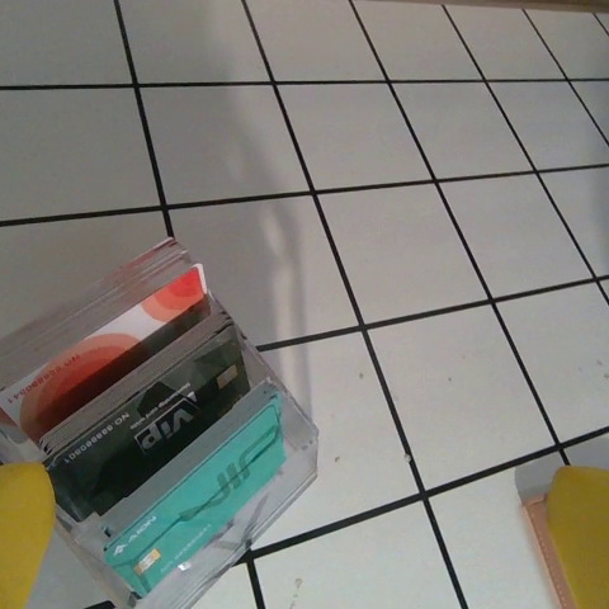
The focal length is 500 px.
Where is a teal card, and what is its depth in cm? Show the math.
Location: (197, 508)
Endpoints: (121, 577), (282, 431)
Size in pixels = sqrt((282 - 121)^2 + (577 - 431)^2) = 217 px
Actual size ≈ 8.5 cm
Depth = focal length * actual size / size in pixels = 500 * 8.5 / 217 = 19.6 cm
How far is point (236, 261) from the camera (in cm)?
30.2
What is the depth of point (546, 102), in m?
0.450
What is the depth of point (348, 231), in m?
0.333
